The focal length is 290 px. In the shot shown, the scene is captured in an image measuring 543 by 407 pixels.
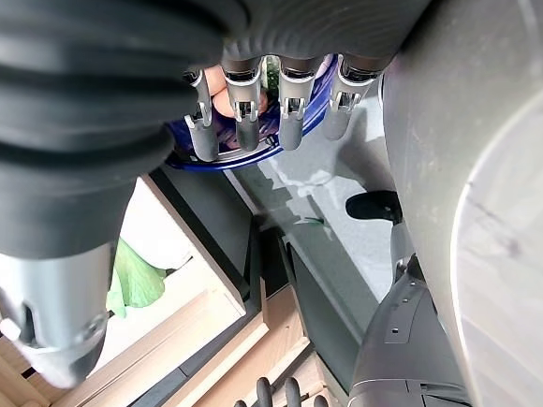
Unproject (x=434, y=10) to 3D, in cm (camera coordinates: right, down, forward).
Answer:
(4.1, -4.8, 7.9)

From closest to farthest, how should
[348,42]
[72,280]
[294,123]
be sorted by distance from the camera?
[72,280] → [348,42] → [294,123]

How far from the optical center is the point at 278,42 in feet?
0.26

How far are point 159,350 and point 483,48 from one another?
52.7 cm

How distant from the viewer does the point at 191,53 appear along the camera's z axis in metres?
0.06

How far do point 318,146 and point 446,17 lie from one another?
68.1cm

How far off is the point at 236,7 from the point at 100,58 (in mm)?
29

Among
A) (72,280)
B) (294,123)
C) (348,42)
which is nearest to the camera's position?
(72,280)

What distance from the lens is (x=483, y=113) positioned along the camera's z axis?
66 millimetres

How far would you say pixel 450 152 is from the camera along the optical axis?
0.249 ft

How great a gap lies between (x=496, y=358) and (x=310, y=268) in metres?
0.84

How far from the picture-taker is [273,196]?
82.6cm

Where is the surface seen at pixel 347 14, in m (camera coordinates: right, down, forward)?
(0.017, -0.043, 0.072)

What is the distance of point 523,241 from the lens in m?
0.07

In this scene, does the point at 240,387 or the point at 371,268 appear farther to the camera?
the point at 371,268

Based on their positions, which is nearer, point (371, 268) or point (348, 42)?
point (348, 42)

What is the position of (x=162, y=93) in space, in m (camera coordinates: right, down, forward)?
(-0.023, -0.023, 0.064)

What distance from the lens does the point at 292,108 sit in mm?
157

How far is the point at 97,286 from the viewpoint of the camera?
0.236 ft

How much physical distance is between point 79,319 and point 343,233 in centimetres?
81.0

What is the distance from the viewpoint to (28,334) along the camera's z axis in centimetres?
6.0

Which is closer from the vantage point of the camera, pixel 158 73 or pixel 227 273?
pixel 158 73

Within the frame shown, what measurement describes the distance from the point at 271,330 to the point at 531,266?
43.7 centimetres
